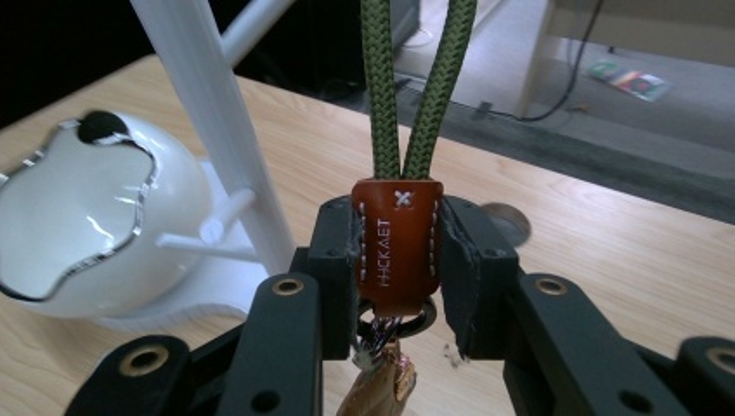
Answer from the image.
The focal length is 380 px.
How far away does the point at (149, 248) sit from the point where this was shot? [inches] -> 8.3 in
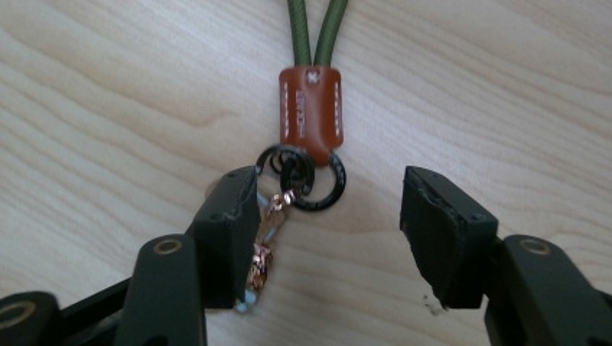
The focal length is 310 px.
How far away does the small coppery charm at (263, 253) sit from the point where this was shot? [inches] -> 5.2 in
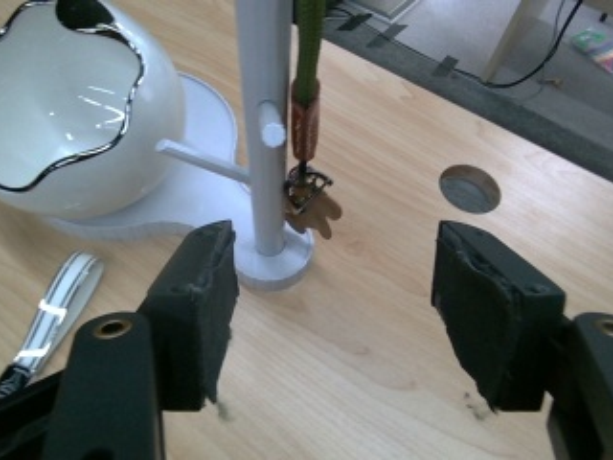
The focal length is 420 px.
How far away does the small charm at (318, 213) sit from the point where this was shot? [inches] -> 9.0 in
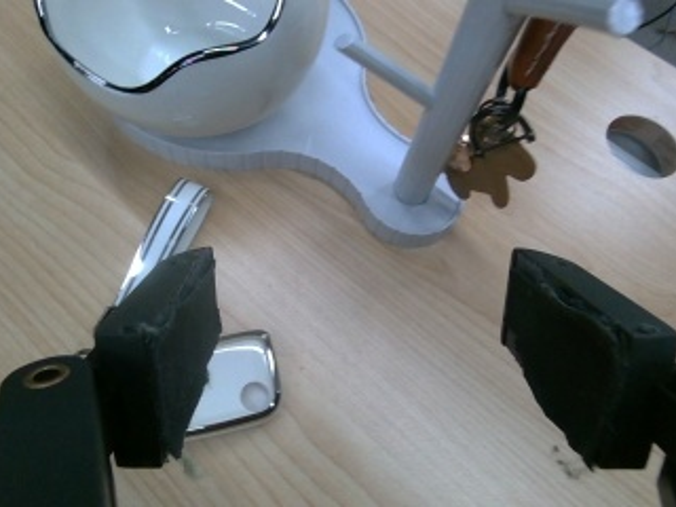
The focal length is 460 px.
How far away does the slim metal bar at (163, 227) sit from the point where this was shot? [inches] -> 8.6 in
